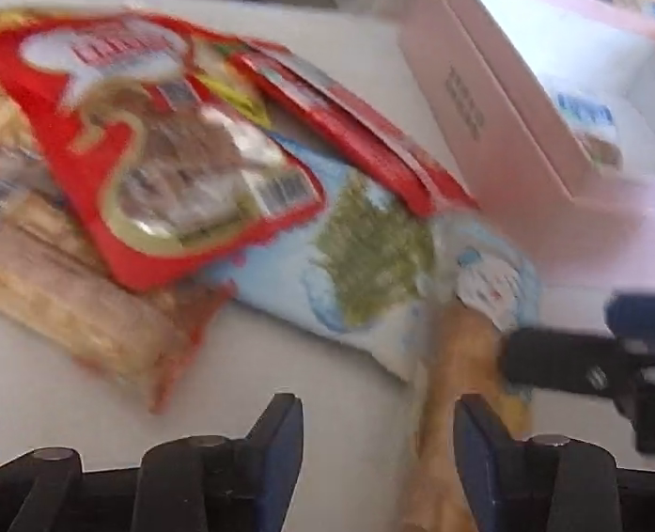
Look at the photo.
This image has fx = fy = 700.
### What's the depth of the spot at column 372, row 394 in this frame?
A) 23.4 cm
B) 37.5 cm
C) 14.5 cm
A

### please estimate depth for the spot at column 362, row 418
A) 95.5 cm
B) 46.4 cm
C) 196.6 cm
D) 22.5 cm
D

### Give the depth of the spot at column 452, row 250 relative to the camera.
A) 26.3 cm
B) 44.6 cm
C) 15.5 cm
A

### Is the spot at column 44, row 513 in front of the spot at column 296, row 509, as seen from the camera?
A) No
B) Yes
B

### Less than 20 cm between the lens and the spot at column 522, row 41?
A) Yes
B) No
B

